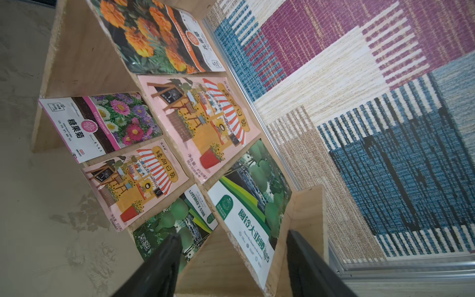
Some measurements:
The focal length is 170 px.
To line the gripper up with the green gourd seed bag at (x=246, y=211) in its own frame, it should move 1.3 centimeters to the right and 6.6 centimeters down.
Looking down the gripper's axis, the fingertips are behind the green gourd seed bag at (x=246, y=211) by 8.5 centimeters.
